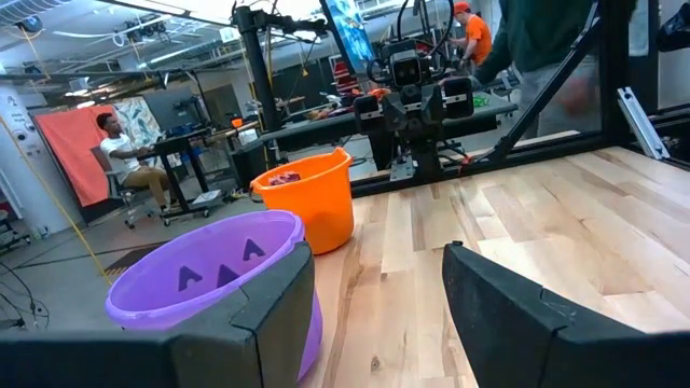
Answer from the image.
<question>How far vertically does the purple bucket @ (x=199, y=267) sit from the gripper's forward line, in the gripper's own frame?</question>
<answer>down 152 mm</answer>
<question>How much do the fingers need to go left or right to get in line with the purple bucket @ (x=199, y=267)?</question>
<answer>left 177 mm</answer>
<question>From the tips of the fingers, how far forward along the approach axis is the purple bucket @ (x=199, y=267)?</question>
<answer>approx. 243 mm</answer>
